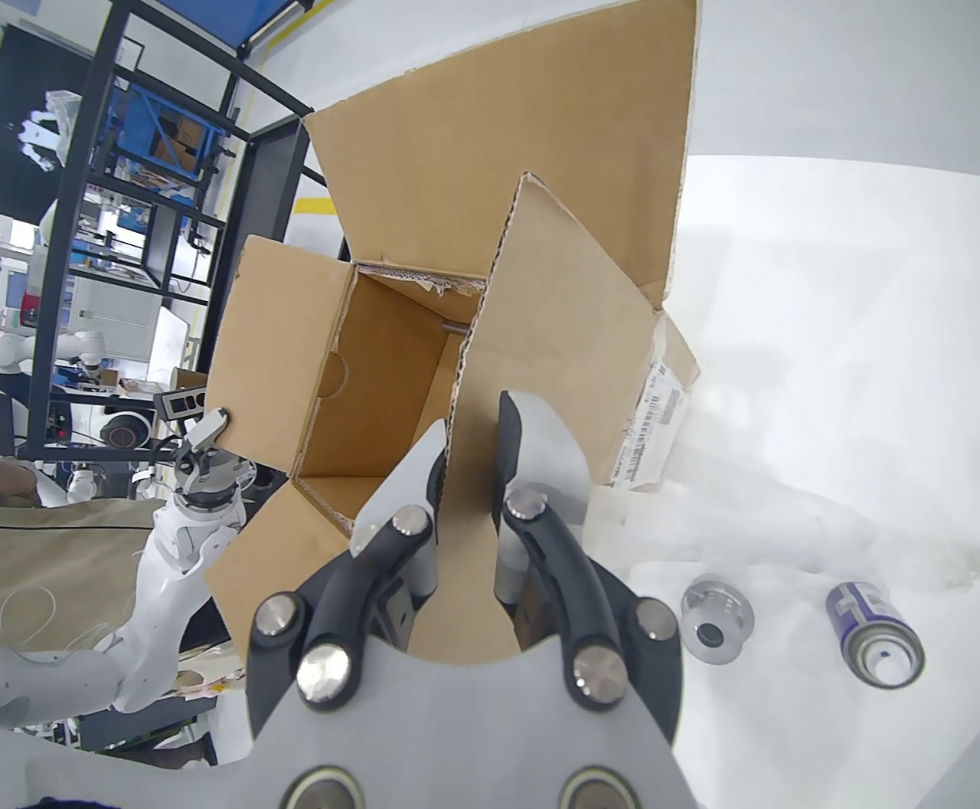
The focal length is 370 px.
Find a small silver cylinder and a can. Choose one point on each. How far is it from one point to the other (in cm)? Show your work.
Small silver cylinder: at (715, 618), depth ~ 29.3 cm
Can: at (873, 633), depth ~ 21.3 cm
Gap across the image ~ 6.5 cm
Depth gap = 29.3 - 21.3 = 8.0 cm
Total distance = sqrt(gap across the image**2 + depth gap**2) = sqrt(6.5**2 + 8.0**2) = 10.3 cm
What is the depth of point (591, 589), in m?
0.065
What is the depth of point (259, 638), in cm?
6.2
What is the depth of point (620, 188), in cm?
15.3
